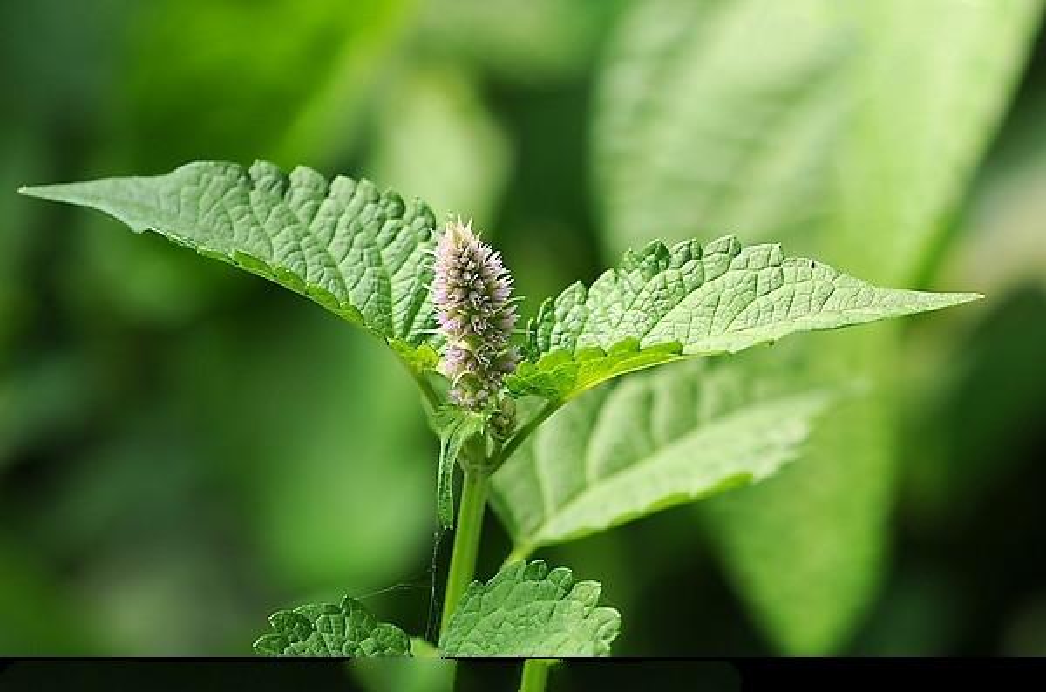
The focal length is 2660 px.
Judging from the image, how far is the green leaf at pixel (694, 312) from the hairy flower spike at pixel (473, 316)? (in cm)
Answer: 3.7
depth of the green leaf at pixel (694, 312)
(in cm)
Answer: 39.2
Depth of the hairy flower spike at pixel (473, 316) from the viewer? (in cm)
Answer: 37.4
